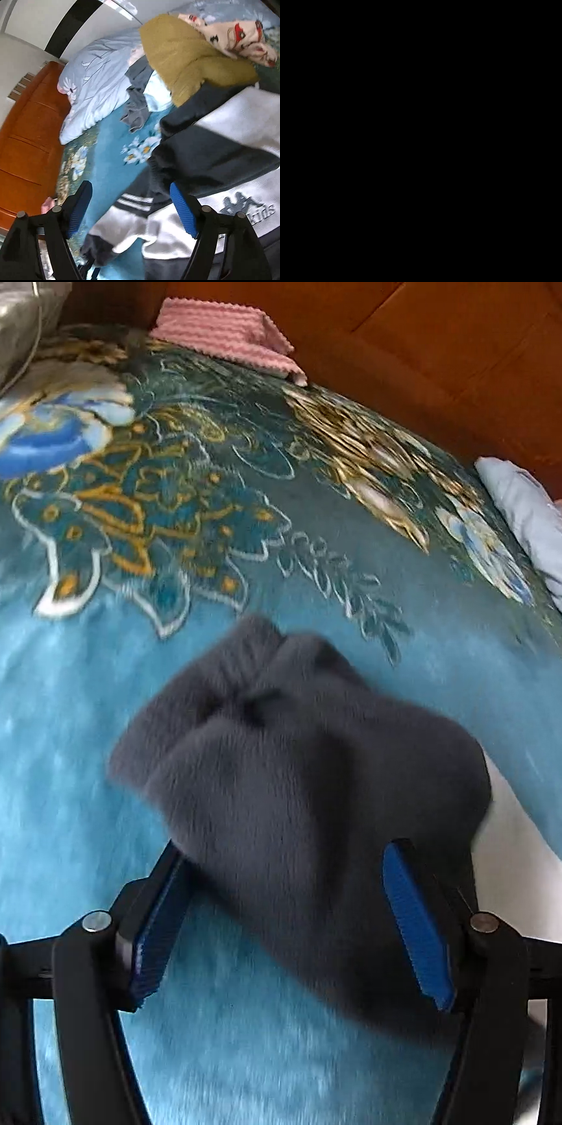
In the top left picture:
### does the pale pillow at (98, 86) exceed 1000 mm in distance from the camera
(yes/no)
No

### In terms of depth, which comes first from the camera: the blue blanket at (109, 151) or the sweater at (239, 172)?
The sweater

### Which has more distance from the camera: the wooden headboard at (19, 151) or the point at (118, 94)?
The wooden headboard at (19, 151)

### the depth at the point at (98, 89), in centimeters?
About 62.2 cm

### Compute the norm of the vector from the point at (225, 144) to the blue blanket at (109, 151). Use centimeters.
About 39.1 cm

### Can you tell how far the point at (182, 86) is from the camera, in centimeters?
About 27.3 cm

